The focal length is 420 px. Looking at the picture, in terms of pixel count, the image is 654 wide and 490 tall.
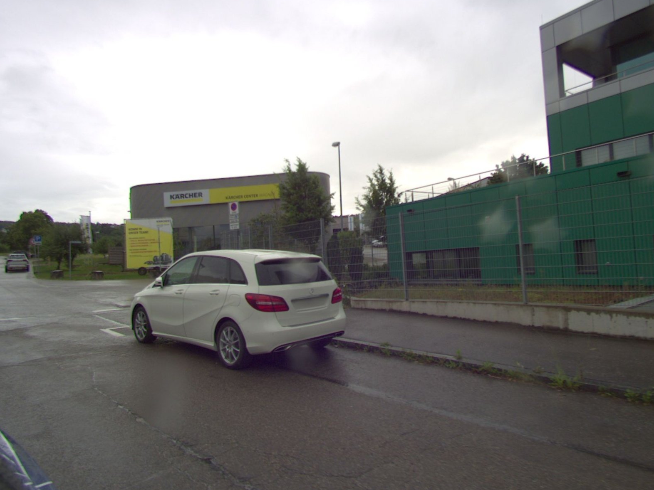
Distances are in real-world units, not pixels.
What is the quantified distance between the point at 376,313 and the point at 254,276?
457 cm

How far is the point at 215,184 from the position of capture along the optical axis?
1673 inches

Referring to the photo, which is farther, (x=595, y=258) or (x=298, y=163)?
(x=298, y=163)

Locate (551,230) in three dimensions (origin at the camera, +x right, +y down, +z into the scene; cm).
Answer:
(751, -47, 1365)

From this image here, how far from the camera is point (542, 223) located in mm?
13910

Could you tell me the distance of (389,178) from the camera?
2416cm

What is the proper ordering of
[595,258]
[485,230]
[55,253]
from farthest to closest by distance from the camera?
[55,253] > [485,230] > [595,258]

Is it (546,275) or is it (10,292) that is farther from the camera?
(10,292)

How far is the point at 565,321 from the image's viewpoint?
6.54m

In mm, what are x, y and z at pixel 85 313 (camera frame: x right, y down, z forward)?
(-7140, 1965, 12514)

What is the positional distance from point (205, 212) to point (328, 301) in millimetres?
39016

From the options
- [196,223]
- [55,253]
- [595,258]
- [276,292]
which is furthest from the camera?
[196,223]

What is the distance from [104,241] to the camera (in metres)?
68.5

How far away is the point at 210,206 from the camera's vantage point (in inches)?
1662

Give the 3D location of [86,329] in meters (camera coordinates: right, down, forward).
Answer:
(-5.48, 1.87, 9.64)

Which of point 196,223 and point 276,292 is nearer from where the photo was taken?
point 276,292

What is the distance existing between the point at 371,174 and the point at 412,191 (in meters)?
5.26

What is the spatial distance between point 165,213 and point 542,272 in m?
37.8

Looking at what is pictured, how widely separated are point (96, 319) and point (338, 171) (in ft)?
58.2

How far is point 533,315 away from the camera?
22.5ft

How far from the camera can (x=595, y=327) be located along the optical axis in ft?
20.4

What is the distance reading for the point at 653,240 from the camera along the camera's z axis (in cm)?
1138

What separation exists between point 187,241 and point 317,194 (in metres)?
37.1
